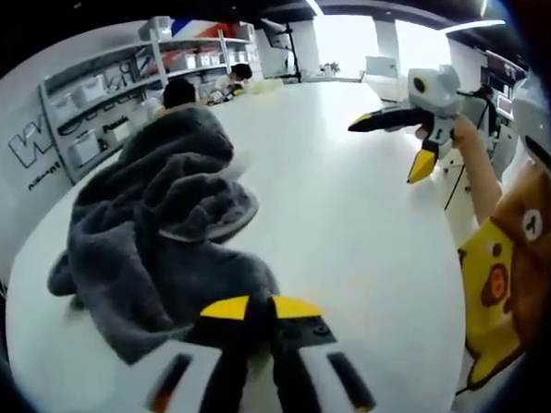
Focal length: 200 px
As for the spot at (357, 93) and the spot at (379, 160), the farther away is the spot at (357, 93).
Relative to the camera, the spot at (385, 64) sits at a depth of 372.8cm.
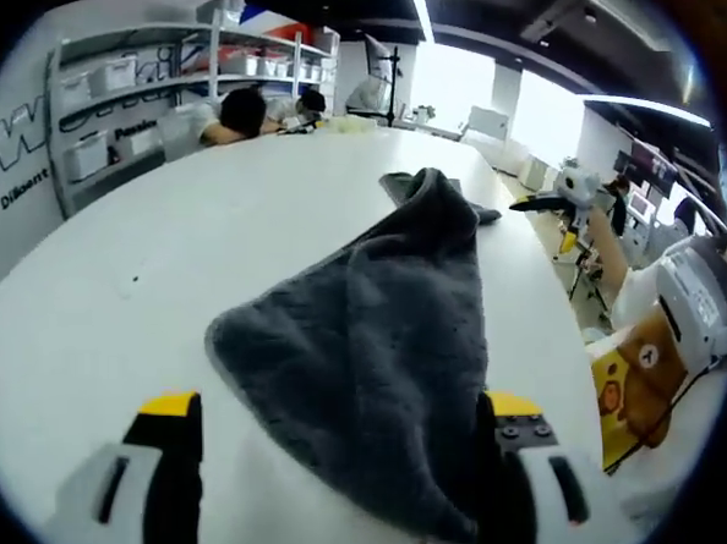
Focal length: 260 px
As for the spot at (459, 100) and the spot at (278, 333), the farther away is the spot at (459, 100).
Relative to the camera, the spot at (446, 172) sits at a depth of 80.2cm.
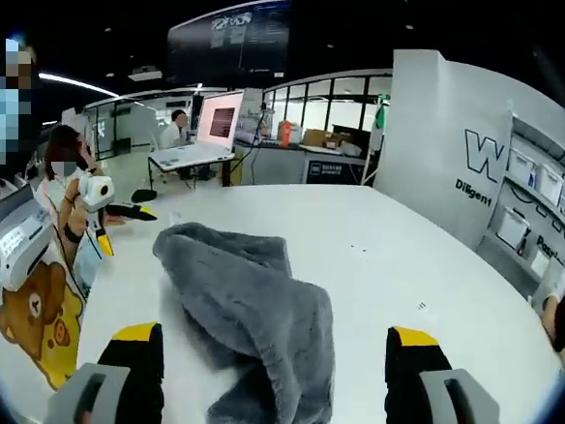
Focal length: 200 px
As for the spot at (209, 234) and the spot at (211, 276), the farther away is the spot at (209, 234).
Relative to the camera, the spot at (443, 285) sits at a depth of 37.6cm.
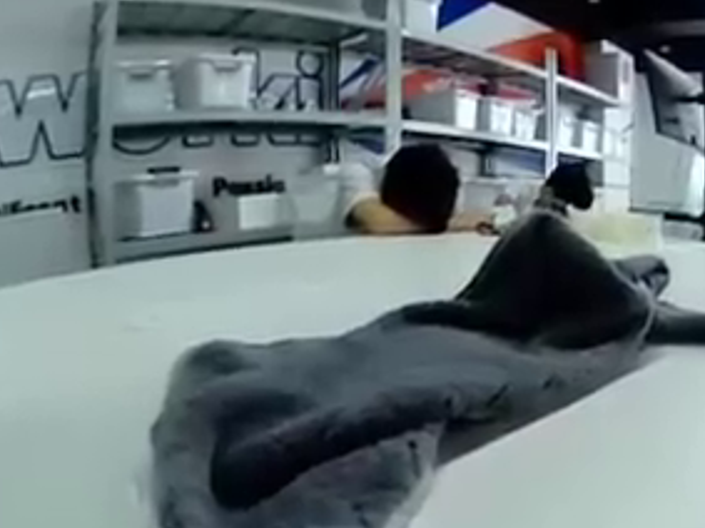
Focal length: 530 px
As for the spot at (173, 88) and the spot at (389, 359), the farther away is the spot at (173, 88).
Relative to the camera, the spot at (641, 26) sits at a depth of 457.3cm.
